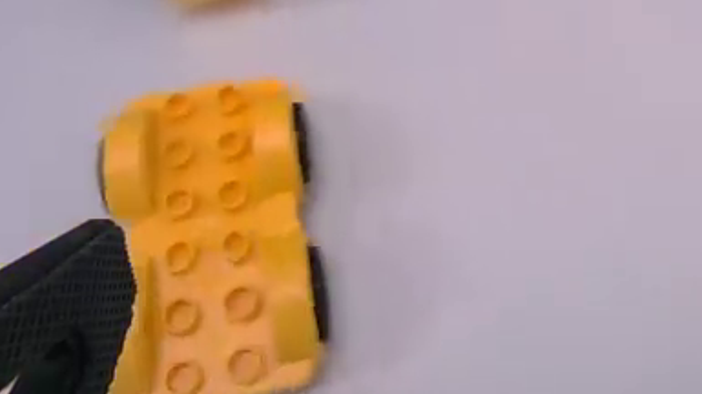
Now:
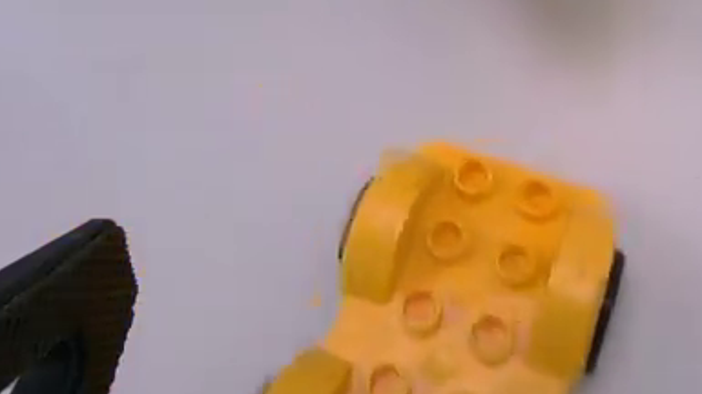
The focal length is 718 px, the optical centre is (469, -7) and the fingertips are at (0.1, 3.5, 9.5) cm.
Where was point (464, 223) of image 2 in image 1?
[184, 136]
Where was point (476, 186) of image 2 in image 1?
[183, 109]
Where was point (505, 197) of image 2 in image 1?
[206, 108]
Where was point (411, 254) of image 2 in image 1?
[158, 172]
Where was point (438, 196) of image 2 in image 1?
[166, 124]
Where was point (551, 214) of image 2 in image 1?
[242, 104]
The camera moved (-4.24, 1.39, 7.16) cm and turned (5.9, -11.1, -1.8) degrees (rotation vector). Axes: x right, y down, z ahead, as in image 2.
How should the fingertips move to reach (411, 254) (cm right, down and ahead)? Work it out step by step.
Match in image 1: (158, 172)
Lens distortion: small
Without the rotation = (158, 172) rotated by (-5.9, 11.1, 1.8) degrees = (299, 231)
Disparity in x = 299 - 411 = -112 px
Pixels from centre = 299 - 469 = -170 px
Depth = (focal length · move right - pixels from centre · move ahead) / disparity = (718 · (-4.24) - (-170) · 7.16) / (-112) = (-3044.32 - (-1217.2)) / (-112) = -1827.12 / (-112) = 16.3 cm
Right of the camera = (x - centre x) · depth / focal length = (411 - 469) · 16.3 / 718 = -1.3 cm
Down from the camera = (y - centre y) · depth / focal length = (254 - (-7)) · 16.3 / 718 = 5.9 cm
Offset = (right, down, depth) - fingertips = (-1.3, 5.9, 16.3) - (0.1, 3.5, 9.5) = (-1.4, 2.4, 6.8) cm
If I closed now, would that point be between the fingertips? no
